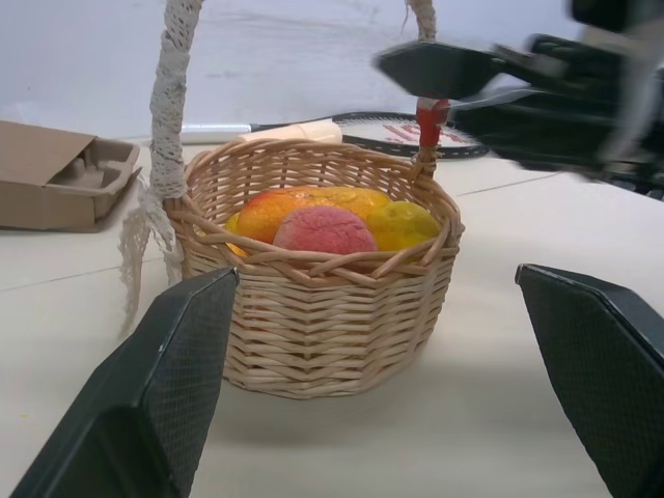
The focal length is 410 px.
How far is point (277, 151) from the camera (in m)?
0.347
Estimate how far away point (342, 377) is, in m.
0.239
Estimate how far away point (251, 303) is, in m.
0.214
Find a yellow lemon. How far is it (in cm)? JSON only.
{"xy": [404, 220], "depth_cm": 28.1}
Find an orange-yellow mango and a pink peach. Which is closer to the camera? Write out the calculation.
Orange-yellow mango: at (278, 208), depth ≈ 28.8 cm
Pink peach: at (324, 231), depth ≈ 22.3 cm
Depths: 22.3 < 28.8
Answer: pink peach
